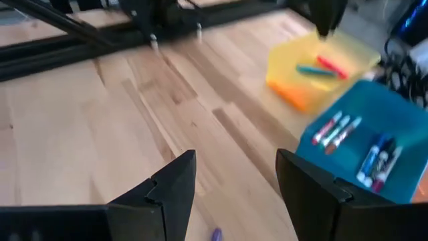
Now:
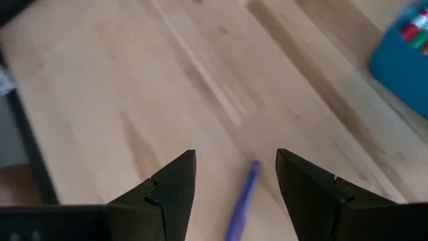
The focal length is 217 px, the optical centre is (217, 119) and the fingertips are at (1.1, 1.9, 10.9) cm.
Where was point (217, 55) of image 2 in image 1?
[188, 141]
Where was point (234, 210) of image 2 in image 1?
out of view
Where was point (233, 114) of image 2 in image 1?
[198, 187]
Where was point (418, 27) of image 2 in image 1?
[317, 141]
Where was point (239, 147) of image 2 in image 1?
[201, 215]
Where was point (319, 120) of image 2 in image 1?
[264, 194]
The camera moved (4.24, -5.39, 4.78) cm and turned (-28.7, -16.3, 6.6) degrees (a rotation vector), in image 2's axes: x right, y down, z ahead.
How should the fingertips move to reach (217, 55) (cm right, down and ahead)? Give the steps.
Same point in image 1: (188, 141)
Lens distortion: small
Without the rotation = (188, 141) rotated by (28.7, 16.3, -6.6) degrees = (248, 26)
Parallax in x = 248 − 217 = 31 px
Pixels from centre = 248 − 217 = 31 px
Depth = (focal length × move right − pixels from centre × move ahead) ÷ parallax = (217 × 4.24 − 31 × 4.78) ÷ 31 = (920.08 − 148.18) ÷ 31 = 771.9 ÷ 31 = 24.9 cm
Right of the camera = (x − centre x) × depth ÷ focal length = (217 − 217) × 24.9 ÷ 217 = 0.0 cm
Down from the camera = (y − centre y) × depth ÷ focal length = (55 − 119) × 24.9 ÷ 217 = -7.3 cm
From the fingertips = (right, down, depth) − fingertips = (0.0, -7.3, 24.9) − (1.1, 1.9, 10.9) = (-1.1, -9.2, 14.0) cm
Would the fingertips close on that exact spot? no
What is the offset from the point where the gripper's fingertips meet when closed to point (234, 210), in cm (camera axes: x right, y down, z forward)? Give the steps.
Same point in image 1: out of view, so can't triangulate
Depth by eye ≈ 21.9 cm
Right of the camera = (x − centre x) × depth ÷ focal length = (234 − 217) × 21.9 ÷ 217 = 1.7 cm
Down from the camera = (y − centre y) × depth ÷ focal length = (210 − 119) × 21.9 ÷ 217 = 9.2 cm
From the fingertips = (right, down, depth) − fingertips = (1.7, 9.2, 21.9) − (1.1, 1.9, 10.9) = (0.6, 7.3, 11.0) cm
Would the fingertips close on that exact spot? no
